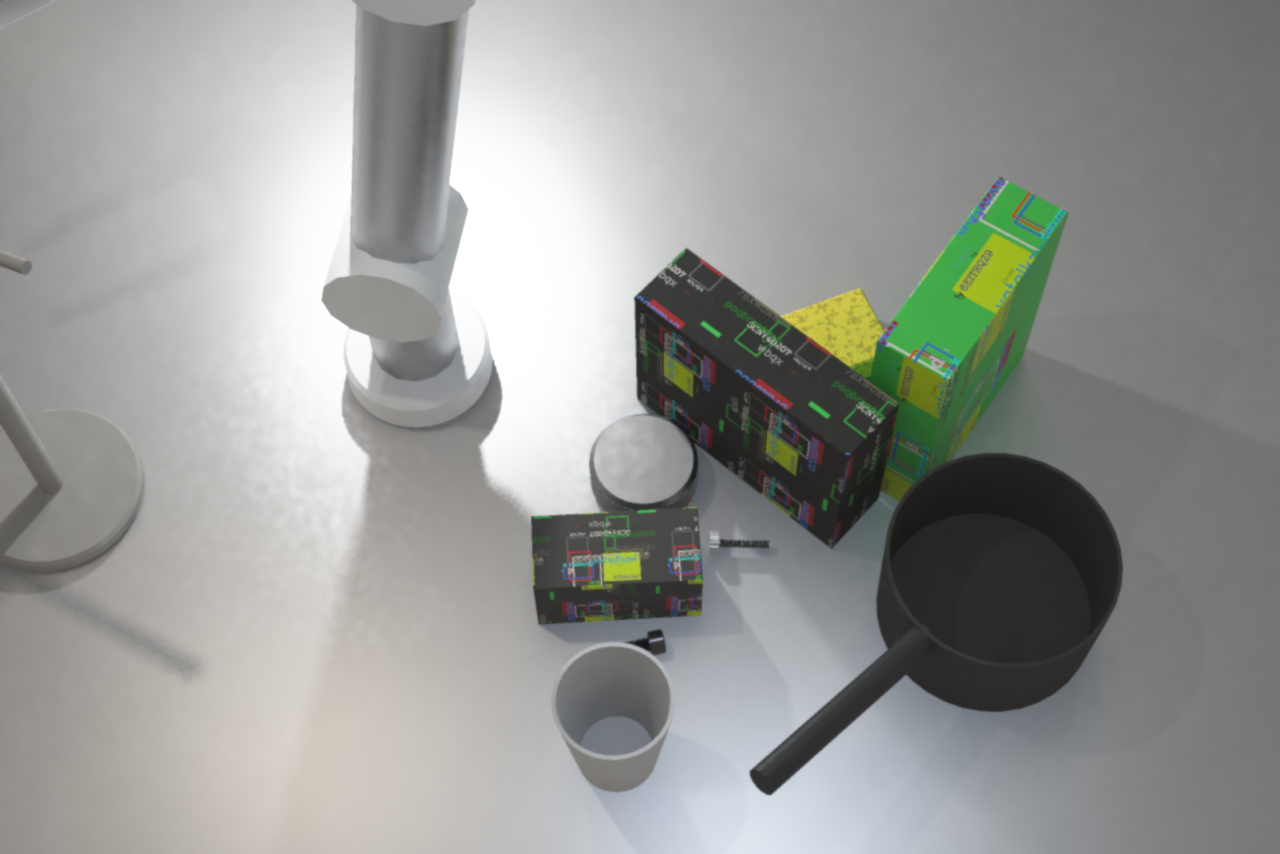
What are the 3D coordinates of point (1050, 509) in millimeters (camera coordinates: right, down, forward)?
(311, 62, 1470)

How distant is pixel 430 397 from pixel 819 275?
1.131ft

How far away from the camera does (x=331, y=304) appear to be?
4.676ft

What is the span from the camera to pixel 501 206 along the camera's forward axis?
166.1cm

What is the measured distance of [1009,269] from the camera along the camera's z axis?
4.530 ft

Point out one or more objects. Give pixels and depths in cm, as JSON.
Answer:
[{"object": "cup", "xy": [614, 713], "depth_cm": 143.2}]

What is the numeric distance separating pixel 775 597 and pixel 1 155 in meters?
0.785

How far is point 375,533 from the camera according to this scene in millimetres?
1514

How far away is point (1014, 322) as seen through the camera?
1.452m

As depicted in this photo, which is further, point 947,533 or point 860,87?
point 860,87

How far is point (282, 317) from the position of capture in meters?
1.610

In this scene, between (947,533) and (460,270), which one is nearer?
(947,533)

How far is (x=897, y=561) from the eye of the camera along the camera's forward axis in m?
1.493

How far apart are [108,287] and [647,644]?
55.8 cm

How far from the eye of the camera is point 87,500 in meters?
1.515

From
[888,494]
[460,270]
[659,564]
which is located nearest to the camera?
[659,564]

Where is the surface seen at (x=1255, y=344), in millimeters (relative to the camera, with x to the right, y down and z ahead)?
(503, -67, 1587)

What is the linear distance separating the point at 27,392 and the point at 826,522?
65.6cm
